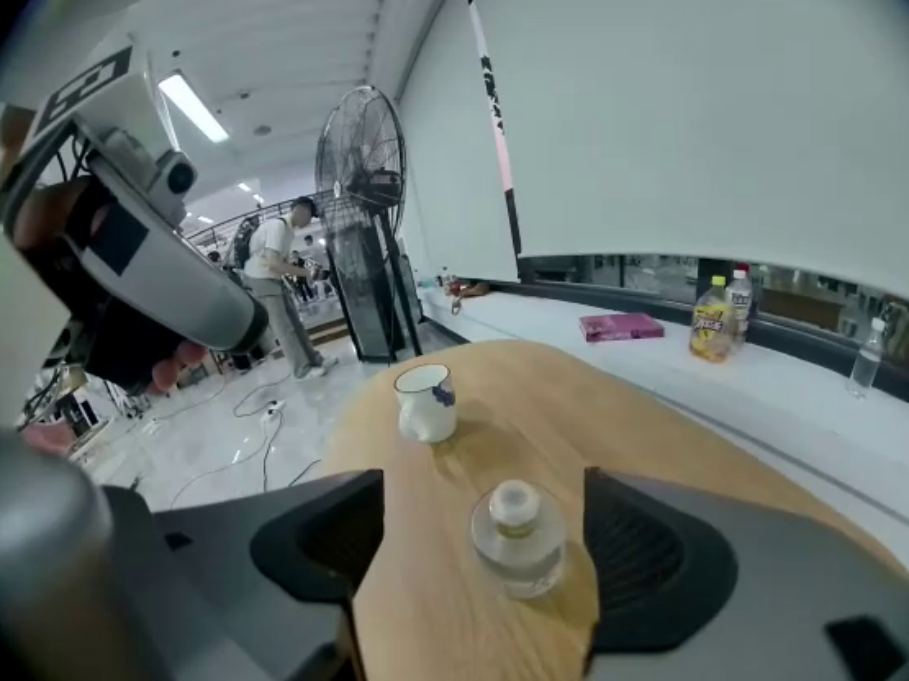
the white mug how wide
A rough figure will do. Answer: approximately 7 centimeters
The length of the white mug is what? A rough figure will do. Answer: approximately 11 centimeters
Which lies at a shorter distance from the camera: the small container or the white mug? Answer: the small container
